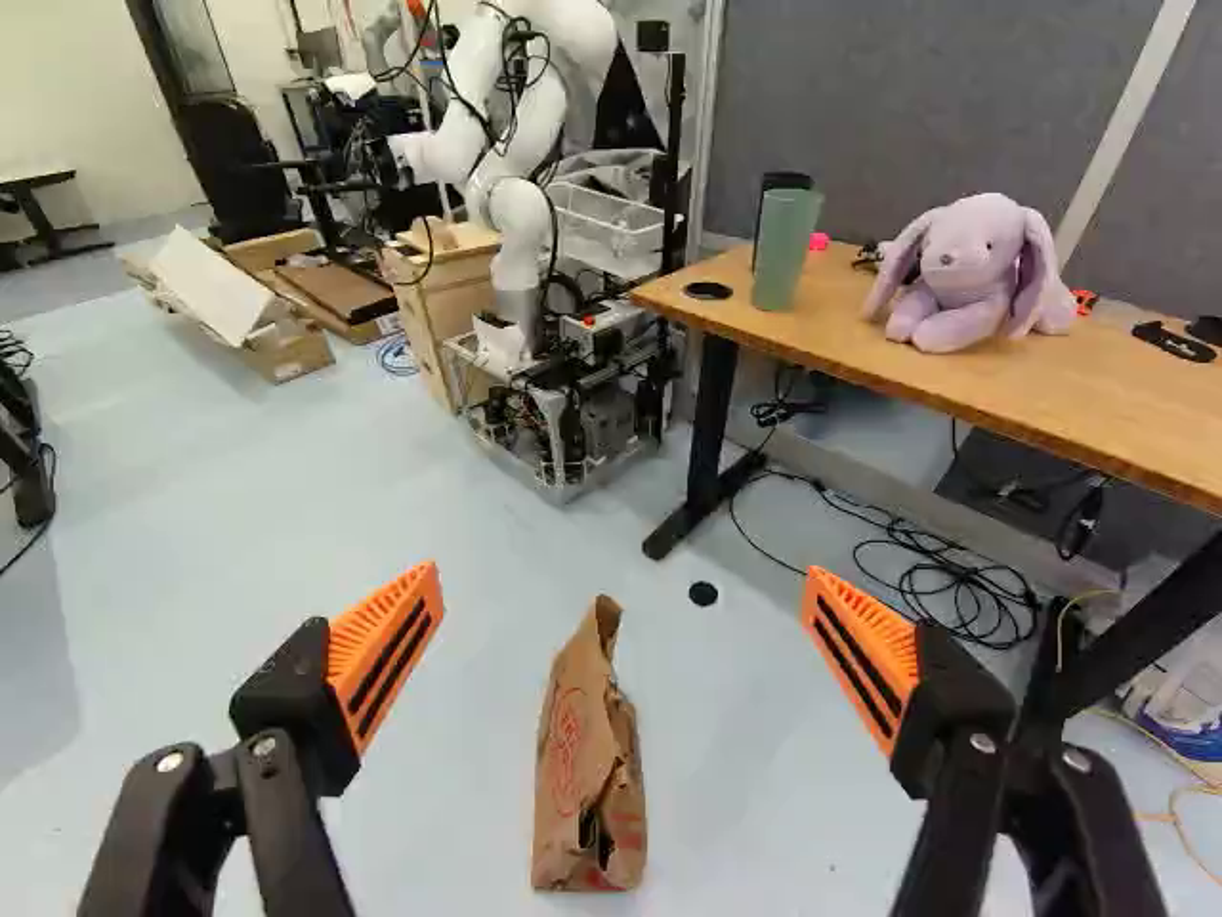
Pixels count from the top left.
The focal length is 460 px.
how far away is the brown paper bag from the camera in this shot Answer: It's about 25 inches away.
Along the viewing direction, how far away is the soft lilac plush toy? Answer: I'd estimate 23 inches.
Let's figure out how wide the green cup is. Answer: Roughly 3 inches.
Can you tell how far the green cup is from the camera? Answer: The camera is 27 inches from the green cup.
